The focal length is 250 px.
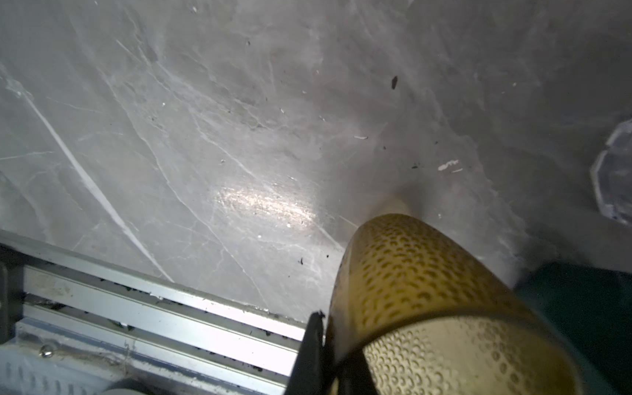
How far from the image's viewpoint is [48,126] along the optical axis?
6.78 inches

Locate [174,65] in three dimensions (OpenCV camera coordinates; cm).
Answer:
(-8.5, -7.5, 15.1)

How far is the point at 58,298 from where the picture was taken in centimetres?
20.1

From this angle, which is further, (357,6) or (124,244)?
(124,244)

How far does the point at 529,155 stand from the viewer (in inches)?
5.30

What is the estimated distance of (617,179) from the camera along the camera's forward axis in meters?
0.130

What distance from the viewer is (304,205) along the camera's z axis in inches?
6.31

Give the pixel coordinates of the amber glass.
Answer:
[418, 294]

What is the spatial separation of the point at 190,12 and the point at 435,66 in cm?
14.3

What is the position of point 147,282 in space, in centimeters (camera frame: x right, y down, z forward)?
(-12.0, 5.6, 18.9)

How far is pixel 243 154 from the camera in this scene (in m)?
0.158

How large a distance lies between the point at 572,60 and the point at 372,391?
17.6cm

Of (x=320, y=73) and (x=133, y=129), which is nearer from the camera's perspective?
(x=320, y=73)

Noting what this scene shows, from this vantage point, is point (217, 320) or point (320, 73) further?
point (217, 320)

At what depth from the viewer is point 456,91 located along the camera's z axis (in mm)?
132

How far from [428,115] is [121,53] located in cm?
18.8

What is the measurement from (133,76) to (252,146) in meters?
0.084

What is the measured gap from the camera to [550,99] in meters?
0.126
